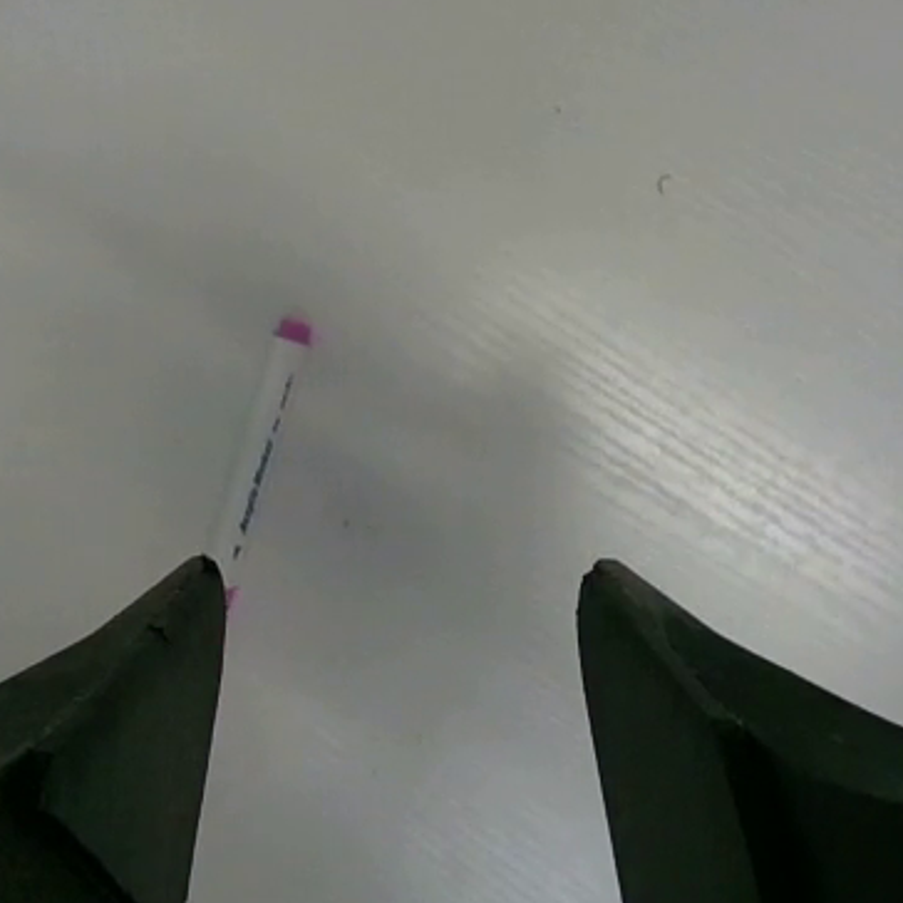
(1) The thin white pink-capped pen at (293, 338), left of the hand or right of it?
Solution: Left.
(2) How far should I advance the hand so its fingertips are level with the thin white pink-capped pen at (293, 338)?
Solution: 15.5 centimeters.
